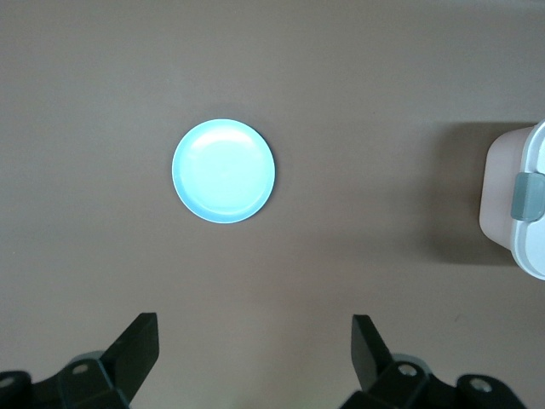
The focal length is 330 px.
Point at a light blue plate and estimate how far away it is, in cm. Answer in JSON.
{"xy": [222, 162], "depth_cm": 59.5}
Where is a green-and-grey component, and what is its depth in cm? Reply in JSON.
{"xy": [529, 195], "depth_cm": 43.3}
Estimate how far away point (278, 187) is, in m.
0.606
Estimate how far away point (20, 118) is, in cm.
60.7
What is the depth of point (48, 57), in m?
0.586
